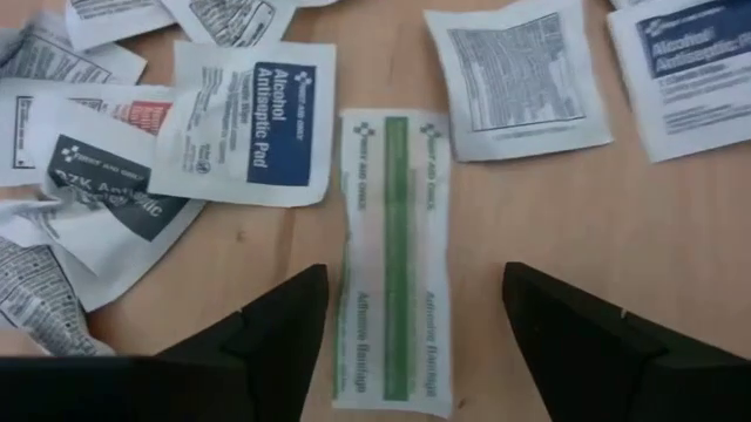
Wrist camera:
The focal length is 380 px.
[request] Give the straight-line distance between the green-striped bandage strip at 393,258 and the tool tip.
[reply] 0.3 inches.
